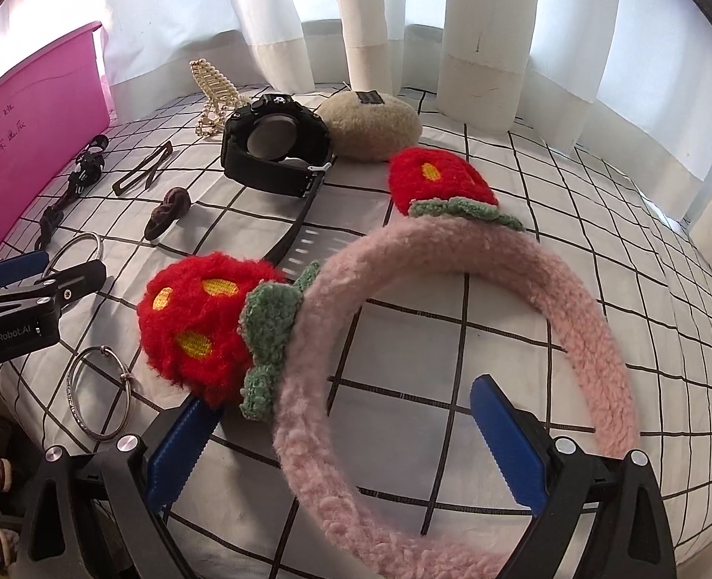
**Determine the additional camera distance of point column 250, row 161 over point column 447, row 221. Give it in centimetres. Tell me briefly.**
Close to 2.9 cm.

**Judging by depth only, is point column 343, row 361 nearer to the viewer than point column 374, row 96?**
yes

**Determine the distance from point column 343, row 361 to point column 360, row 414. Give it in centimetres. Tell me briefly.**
2.3 cm or so.

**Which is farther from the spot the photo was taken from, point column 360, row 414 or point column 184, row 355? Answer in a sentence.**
My answer is point column 360, row 414.

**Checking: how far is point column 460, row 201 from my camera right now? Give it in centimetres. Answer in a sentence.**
The depth is 12.1 cm.

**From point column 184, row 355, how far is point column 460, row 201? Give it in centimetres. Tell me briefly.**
12.1 cm

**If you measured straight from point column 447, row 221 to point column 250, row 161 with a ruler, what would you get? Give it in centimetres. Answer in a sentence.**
I'd say 10.7 cm.

